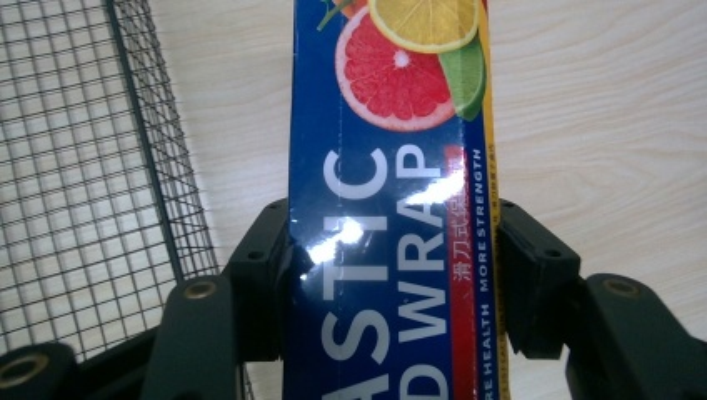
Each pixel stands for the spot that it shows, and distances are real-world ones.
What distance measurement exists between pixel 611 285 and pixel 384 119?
57 millimetres

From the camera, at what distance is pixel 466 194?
3.29 inches

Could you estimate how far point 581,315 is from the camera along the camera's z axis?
0.221ft

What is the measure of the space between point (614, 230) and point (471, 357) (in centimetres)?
26.1

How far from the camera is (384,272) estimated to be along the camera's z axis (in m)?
0.081

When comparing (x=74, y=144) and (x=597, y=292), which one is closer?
(x=597, y=292)

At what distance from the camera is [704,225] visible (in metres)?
0.282

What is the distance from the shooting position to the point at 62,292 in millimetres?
226

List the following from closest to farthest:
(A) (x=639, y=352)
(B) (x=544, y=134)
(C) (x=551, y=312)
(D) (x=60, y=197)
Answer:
(A) (x=639, y=352), (C) (x=551, y=312), (D) (x=60, y=197), (B) (x=544, y=134)

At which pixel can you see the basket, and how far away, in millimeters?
(90,167), 235 millimeters

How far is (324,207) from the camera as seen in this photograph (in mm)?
84

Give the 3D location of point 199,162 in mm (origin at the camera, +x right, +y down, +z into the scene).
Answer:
(-104, -26, 244)

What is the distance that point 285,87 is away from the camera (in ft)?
0.839

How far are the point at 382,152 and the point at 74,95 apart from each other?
252 millimetres

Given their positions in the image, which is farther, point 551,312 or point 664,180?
point 664,180

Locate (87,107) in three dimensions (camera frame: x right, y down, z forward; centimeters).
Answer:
(-17.7, -6.2, 23.8)

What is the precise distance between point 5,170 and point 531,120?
362 mm

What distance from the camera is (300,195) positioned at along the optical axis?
3.32 inches
